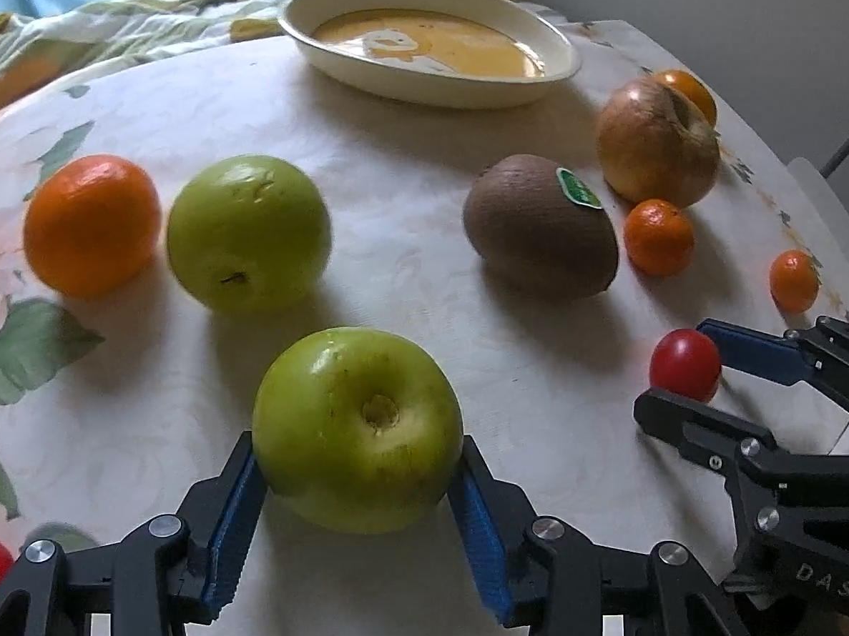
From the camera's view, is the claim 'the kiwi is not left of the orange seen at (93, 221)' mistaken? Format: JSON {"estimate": "no"}
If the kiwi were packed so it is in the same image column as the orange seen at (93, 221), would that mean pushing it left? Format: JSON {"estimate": "yes"}
